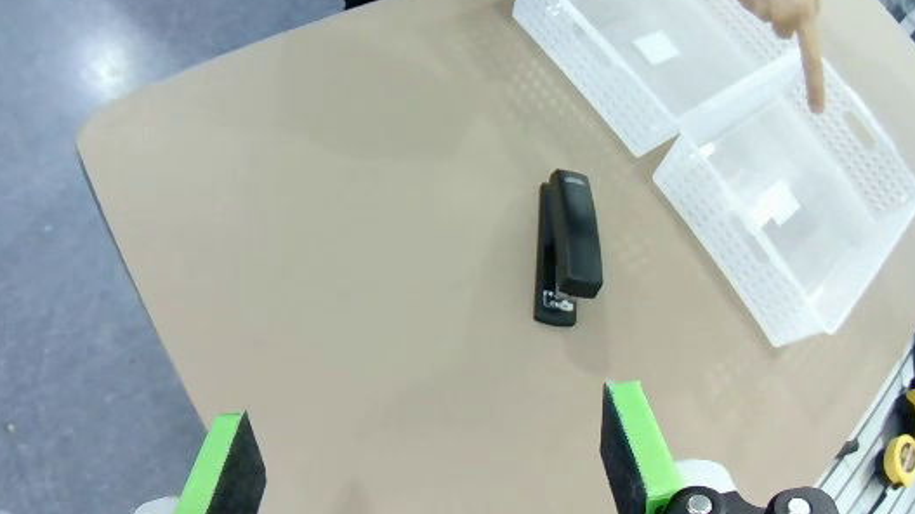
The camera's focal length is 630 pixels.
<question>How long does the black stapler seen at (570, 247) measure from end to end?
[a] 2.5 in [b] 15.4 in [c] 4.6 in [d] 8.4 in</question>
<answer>c</answer>
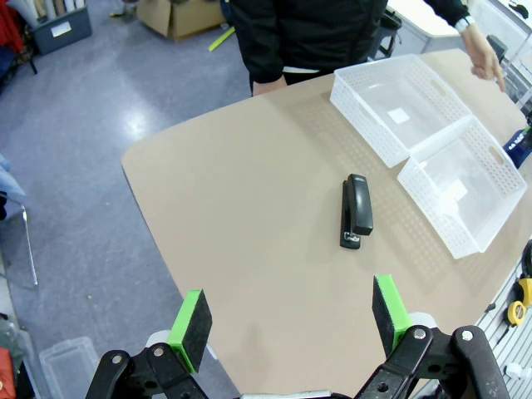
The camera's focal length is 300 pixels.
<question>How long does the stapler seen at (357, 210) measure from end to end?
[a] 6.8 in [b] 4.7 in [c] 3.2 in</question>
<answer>b</answer>
